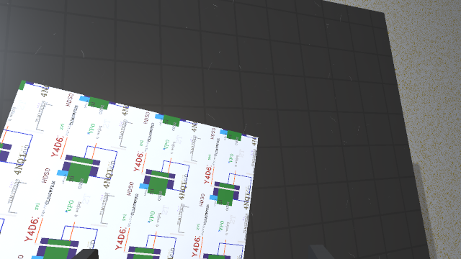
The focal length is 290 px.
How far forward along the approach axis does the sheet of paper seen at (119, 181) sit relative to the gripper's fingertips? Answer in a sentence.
The remaining forward travel before the fingers are even with the sheet of paper seen at (119, 181) is 9.0in.
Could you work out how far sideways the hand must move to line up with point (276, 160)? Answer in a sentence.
The left/right gap between the gripper fingers and point (276, 160) measures 3.2in right.
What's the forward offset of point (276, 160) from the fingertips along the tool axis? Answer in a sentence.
Projected onto the approach axis, the distance from the fingertips to point (276, 160) comes to 12.2in.
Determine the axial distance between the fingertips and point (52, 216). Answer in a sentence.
Counting only the direction the gripper points, point (52, 216) is ahead of the jaw tips by 7.6in.
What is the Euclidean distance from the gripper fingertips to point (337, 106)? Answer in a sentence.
From the fingertips, the distance to point (337, 106) comes to 16.9in.
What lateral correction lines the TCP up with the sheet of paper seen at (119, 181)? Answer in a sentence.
Lining my fingers up with the sheet of paper seen at (119, 181) takes a sideways move of 4.6in left.
